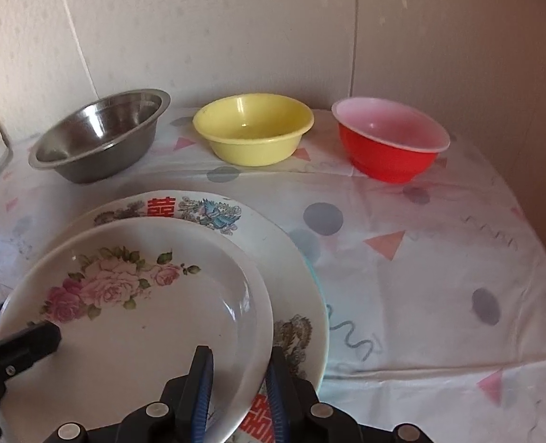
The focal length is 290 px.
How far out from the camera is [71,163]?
0.220 metres

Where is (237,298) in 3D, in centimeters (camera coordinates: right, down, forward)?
(-1.8, 3.9, 14.2)

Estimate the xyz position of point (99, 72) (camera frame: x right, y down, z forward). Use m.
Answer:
(-0.250, -0.246, 0.350)

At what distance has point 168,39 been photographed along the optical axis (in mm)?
332

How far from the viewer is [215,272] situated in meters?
0.155

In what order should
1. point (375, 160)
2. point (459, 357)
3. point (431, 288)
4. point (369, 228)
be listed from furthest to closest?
1. point (375, 160)
2. point (369, 228)
3. point (431, 288)
4. point (459, 357)

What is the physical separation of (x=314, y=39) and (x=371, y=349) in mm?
376

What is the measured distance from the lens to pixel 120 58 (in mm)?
340

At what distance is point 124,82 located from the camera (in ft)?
1.214

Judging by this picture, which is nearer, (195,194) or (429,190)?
(195,194)

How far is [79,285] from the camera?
153 mm

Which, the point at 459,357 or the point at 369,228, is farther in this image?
the point at 369,228

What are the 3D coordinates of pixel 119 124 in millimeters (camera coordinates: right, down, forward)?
(-187, -132, 320)

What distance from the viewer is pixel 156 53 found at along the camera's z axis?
34.6cm

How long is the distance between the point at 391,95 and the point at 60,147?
0.461m

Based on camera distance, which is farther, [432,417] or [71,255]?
[71,255]

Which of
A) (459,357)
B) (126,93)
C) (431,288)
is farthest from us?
(126,93)

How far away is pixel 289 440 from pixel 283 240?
0.365 feet

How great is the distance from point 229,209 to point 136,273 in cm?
7.1

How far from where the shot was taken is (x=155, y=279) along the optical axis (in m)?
0.161

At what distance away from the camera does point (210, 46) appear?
347 mm

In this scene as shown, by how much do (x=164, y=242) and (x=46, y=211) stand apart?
190 mm

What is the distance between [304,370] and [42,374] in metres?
0.145
